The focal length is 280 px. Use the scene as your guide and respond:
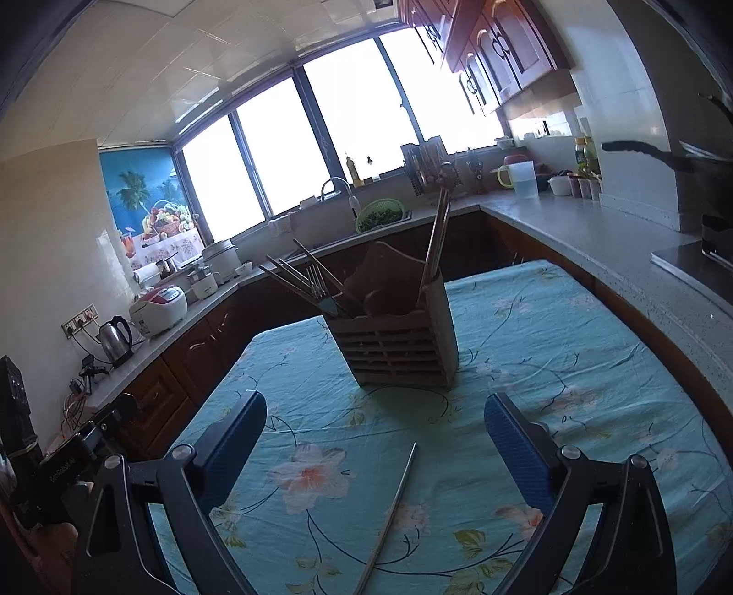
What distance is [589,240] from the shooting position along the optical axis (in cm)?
42.0

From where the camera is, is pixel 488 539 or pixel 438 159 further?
pixel 438 159

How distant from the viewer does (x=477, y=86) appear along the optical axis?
1.056 m

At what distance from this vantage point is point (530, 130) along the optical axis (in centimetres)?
119.8

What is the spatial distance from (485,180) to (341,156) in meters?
0.972

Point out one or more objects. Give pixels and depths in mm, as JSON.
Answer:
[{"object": "turquoise floral cloth", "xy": [572, 347], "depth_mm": 291}, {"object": "slatted wooden utensil holder", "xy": [393, 343], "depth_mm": 324}, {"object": "fork", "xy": [316, 284], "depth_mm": 355}, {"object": "single metal chopstick", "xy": [390, 517], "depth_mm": 198}]

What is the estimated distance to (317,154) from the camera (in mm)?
1737

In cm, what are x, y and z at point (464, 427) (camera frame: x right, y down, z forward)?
(9.5, 11.8, 26.3)

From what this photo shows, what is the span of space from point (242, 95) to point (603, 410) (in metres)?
2.549

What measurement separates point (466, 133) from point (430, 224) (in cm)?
91.2

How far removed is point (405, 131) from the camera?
158.6cm

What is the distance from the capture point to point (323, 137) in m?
1.663

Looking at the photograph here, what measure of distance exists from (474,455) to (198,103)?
262.7 centimetres

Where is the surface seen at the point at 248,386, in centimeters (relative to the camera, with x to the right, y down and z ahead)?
(-23.7, 14.1, 49.2)

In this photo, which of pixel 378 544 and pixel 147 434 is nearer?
pixel 378 544

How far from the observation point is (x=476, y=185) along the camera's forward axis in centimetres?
144.9

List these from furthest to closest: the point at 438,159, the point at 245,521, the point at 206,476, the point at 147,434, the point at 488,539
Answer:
the point at 438,159
the point at 147,434
the point at 245,521
the point at 488,539
the point at 206,476

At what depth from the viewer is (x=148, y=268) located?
1382mm
